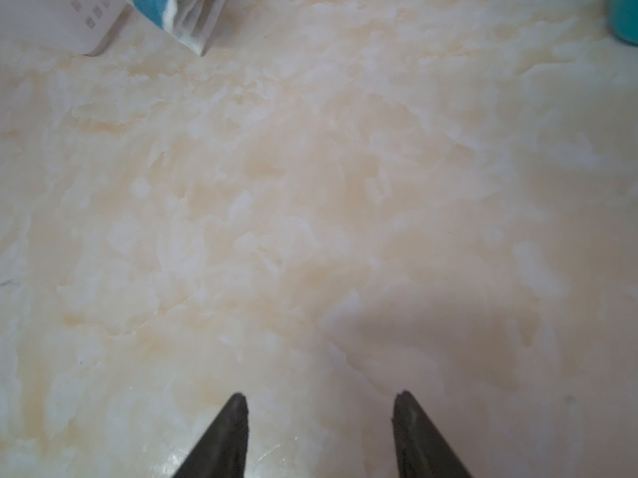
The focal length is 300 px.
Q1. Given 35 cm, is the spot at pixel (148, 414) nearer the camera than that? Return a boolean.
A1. True

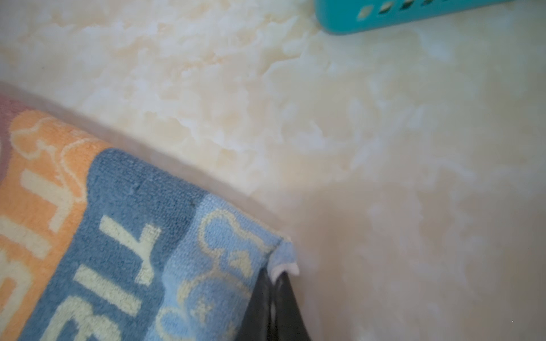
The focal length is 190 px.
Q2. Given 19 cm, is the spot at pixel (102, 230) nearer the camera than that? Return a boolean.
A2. True

